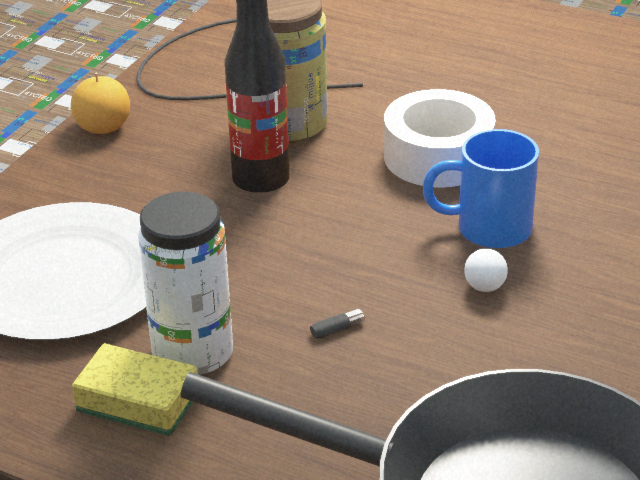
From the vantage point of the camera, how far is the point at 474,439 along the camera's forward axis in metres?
1.186

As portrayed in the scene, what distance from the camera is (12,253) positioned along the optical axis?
139.9 centimetres

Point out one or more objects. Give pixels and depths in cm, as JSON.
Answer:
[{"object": "mug", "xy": [491, 192], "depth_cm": 136.3}]

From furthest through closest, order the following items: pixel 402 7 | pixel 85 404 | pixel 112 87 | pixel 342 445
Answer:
pixel 402 7 > pixel 112 87 > pixel 85 404 > pixel 342 445

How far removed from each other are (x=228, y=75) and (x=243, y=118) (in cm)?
4.6

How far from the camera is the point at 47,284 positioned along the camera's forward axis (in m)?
1.362

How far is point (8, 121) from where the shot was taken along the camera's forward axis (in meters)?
3.115

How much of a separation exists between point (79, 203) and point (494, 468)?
0.525 meters

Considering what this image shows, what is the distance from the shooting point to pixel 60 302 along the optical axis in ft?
4.395

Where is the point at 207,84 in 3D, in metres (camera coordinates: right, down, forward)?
(-0.129, -0.179, 1.660)

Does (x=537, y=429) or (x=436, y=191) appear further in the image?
(x=436, y=191)

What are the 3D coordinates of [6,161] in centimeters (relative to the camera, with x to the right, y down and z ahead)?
(-64.8, -16.2, 299.0)

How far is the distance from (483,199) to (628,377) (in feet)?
0.749

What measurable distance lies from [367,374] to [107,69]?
2.155m

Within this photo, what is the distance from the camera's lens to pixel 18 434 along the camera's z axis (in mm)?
1207

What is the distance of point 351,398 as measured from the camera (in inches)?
48.57

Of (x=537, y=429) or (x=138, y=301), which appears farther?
(x=138, y=301)

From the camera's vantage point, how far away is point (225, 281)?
1223mm
